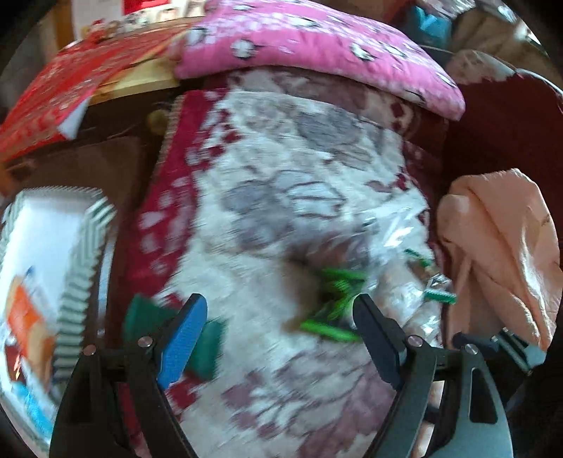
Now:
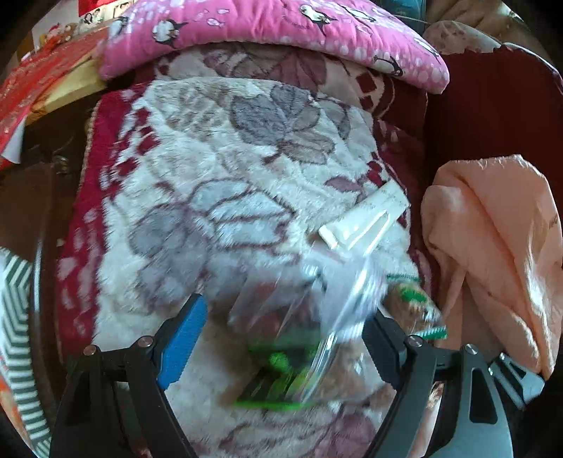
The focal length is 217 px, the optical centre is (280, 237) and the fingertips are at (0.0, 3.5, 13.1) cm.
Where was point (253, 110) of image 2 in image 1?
[313, 124]
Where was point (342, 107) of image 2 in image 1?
[379, 128]
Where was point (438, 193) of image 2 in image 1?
[451, 200]
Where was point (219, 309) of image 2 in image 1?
[299, 250]
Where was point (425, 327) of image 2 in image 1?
[438, 289]
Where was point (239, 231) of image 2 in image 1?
[309, 206]
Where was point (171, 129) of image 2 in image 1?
[250, 129]
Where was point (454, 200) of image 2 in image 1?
[463, 206]
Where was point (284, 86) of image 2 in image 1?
[336, 109]
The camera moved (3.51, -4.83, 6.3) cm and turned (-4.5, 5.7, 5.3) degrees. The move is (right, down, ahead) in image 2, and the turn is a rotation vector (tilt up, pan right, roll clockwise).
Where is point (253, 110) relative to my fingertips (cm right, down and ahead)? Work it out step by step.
Match in image 1: (313, 124)
Lens distortion: too large to triangulate
Estimated depth ~ 21.0 cm
Right of the camera ~ -3.0 cm
Down from the camera ~ -14.2 cm
Offset = (right, down, depth) - fingertips = (-3.0, -14.2, 21.0) - (0.0, 3.5, 13.1) = (-3.0, -17.7, 7.9) cm
Between the fingers? no
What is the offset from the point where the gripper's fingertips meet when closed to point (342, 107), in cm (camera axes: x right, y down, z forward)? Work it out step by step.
Match in image 1: (379, 128)
Lens distortion: too large to triangulate
Estimated depth ~ 23.8 cm
Right of the camera ~ 8.2 cm
Down from the camera ~ -17.0 cm
Offset = (right, down, depth) - fingertips = (8.2, -17.0, 23.8) - (0.0, 3.5, 13.1) = (8.2, -20.5, 10.7) cm
Between the fingers? no
